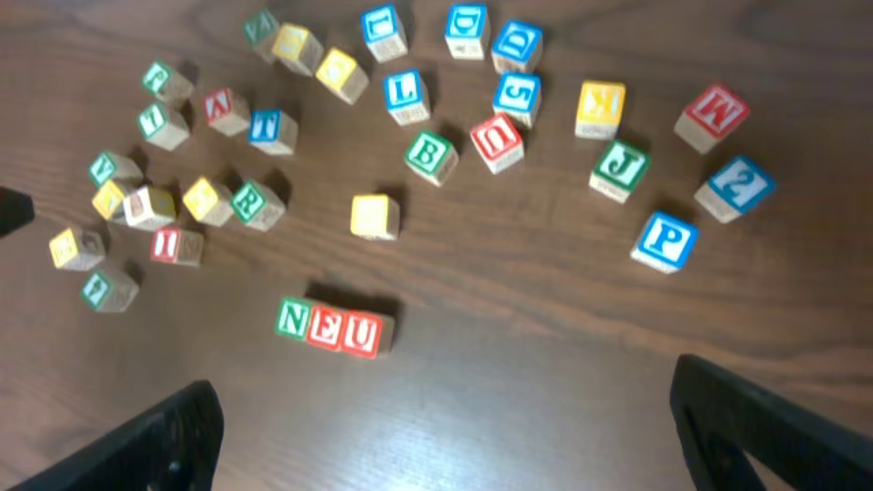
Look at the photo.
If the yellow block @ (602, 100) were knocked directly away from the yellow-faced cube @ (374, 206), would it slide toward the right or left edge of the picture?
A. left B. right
B. right

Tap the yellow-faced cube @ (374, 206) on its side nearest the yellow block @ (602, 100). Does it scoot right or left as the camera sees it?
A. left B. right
A. left

